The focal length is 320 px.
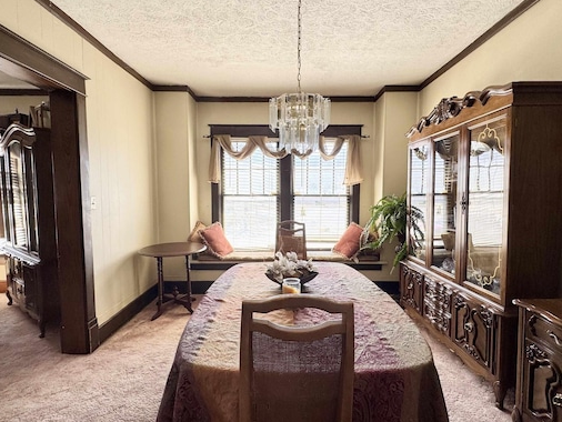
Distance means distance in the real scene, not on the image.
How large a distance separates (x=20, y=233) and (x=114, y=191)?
1.17 m

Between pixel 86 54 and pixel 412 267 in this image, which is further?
pixel 412 267

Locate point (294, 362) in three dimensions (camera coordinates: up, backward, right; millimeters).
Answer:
(-480, -1013, 44)

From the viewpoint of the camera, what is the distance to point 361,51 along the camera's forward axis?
123 inches

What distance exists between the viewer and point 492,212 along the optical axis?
2.18 metres

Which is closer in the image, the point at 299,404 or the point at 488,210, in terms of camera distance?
the point at 299,404

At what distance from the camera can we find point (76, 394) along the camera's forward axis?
2.26 metres

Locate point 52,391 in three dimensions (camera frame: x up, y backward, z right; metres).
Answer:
(-1.30, -2.30, -1.64)

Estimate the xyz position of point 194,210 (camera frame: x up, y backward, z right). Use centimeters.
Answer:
(1, -460, -123)

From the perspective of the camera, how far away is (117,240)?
335cm

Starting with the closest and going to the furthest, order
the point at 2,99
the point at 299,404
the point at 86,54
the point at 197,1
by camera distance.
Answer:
the point at 299,404 → the point at 197,1 → the point at 86,54 → the point at 2,99

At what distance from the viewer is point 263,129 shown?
15.1ft

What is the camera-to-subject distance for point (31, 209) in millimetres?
3138

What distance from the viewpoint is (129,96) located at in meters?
3.59

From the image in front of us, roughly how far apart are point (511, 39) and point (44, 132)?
13.5ft

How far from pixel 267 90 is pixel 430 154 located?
7.72ft

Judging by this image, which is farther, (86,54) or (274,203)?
(274,203)

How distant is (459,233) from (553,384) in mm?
1157

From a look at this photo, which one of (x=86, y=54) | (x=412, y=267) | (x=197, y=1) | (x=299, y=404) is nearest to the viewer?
(x=299, y=404)

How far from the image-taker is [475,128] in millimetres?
2355

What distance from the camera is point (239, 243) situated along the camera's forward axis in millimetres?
4807

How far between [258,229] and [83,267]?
2448 mm

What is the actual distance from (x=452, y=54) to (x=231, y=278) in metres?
3.03
